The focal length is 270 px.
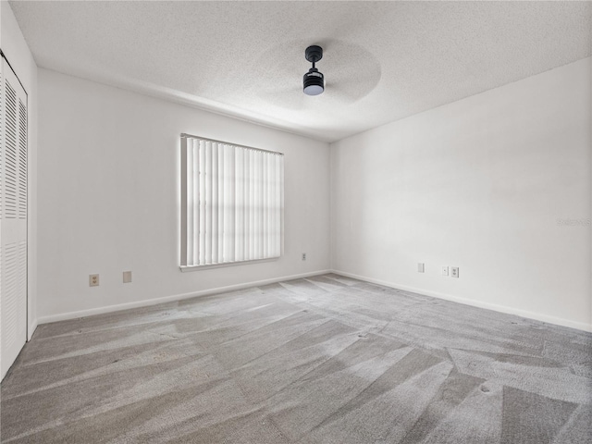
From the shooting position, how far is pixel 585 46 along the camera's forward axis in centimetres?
233

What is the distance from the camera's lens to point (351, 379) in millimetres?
1725

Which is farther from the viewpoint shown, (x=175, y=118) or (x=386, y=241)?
(x=386, y=241)

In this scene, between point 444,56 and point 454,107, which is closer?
point 444,56

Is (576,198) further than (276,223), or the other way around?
(276,223)

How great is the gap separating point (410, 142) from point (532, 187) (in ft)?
5.11

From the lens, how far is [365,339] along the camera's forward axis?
90.6 inches

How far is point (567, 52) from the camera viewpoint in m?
2.41

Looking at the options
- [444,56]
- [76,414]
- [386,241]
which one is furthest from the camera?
[386,241]

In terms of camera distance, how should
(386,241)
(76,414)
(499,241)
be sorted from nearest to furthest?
1. (76,414)
2. (499,241)
3. (386,241)

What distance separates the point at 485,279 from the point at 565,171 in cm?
133

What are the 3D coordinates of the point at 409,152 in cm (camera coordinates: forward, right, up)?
(390, 163, 101)

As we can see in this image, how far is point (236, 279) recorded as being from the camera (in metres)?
3.93

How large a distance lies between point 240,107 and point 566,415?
13.0ft

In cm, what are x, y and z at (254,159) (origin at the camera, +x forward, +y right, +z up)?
(410, -62, 95)

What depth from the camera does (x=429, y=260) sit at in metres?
3.67

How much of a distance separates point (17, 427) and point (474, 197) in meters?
4.19

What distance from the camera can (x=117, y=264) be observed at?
3006mm

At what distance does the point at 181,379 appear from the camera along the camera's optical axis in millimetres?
1722

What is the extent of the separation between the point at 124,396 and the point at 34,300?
176 cm

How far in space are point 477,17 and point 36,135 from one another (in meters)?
3.93

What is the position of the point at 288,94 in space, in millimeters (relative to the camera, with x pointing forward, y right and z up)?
(3195, -93, 1503)

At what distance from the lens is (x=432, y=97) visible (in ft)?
10.8
